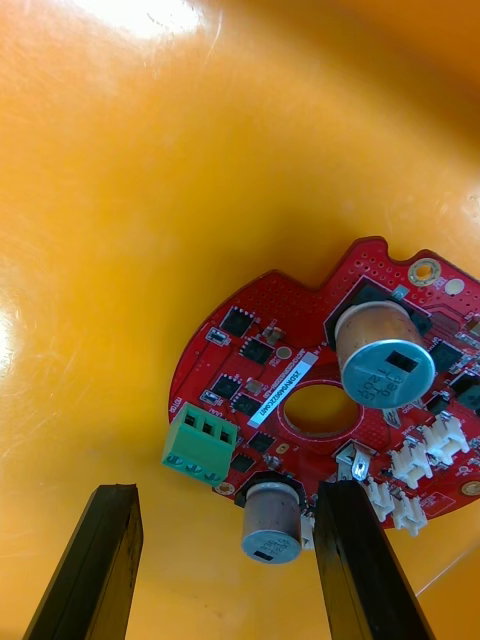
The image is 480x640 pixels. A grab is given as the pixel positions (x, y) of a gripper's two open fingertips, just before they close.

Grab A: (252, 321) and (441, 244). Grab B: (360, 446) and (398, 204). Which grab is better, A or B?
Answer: B

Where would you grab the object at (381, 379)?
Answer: [[289, 372], [473, 316]]

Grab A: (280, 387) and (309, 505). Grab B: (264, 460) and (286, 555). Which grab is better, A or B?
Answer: B

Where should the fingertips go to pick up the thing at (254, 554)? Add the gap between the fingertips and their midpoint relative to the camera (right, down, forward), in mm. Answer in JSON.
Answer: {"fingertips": [[207, 506], [338, 518]], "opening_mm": 38, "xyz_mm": [12, 59, 114]}

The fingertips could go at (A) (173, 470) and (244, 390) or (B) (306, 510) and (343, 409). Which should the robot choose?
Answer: A

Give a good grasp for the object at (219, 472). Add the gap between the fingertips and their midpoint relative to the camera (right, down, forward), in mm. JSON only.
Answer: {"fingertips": [[144, 464], [261, 384]], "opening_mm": 45, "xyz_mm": [-8, 30, 101]}

